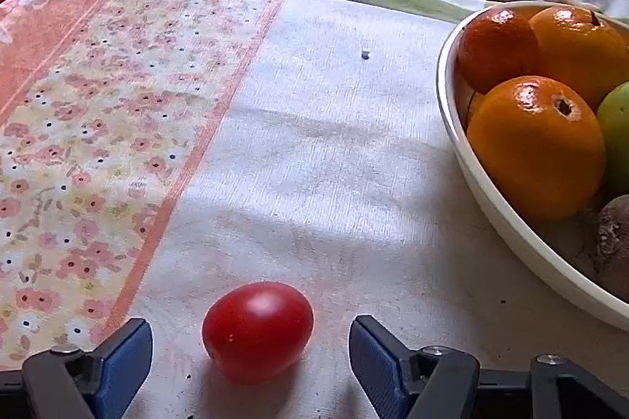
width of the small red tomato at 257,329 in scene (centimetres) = 3
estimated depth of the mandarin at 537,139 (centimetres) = 16
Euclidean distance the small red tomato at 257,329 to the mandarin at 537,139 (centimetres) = 12
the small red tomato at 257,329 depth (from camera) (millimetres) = 152
